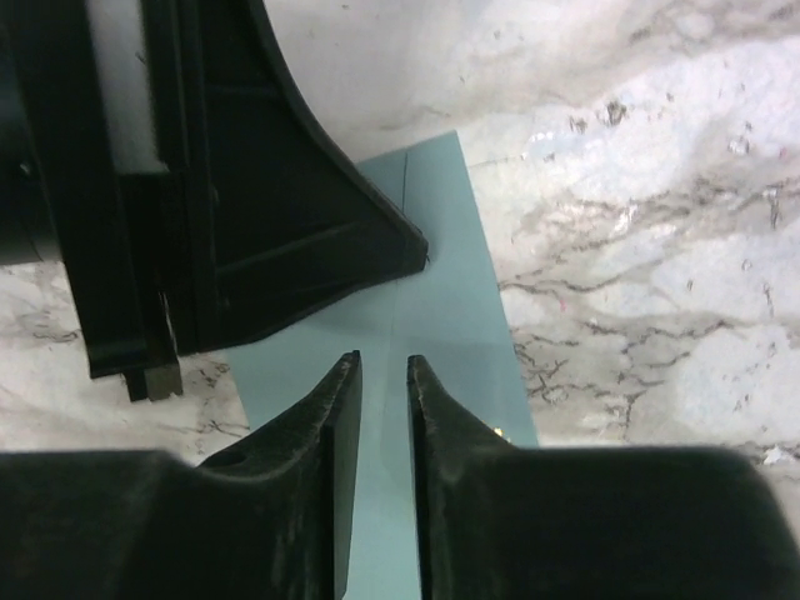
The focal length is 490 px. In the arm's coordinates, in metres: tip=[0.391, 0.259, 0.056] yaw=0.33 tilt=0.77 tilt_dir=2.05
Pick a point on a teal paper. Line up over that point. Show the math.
Teal paper: pixel (440, 313)
Going straight down, the gripper lands at: (403, 343)
Offset right in the image ≈ 0.014 m
Offset up in the image ≈ 0.012 m
Image right, in the arm's axes = (cos(yaw), sin(yaw)) = (cos(0.33), sin(0.33)) = (0.946, 0.324)
Image up, in the arm's axes = (-sin(yaw), cos(yaw)) = (-0.324, 0.946)
Move = offset right × image right + offset up × image up = 0.014 × (0.946, 0.324) + 0.012 × (-0.324, 0.946) = (0.009, 0.016) m
New position = tip + move = (0.391, 0.259) + (0.009, 0.016) = (0.400, 0.275) m
Distance to move = √(0.009² + 0.016²) = 0.018 m
Already lined up (within 0.02 m)? 0.018 < 0.02, so yes
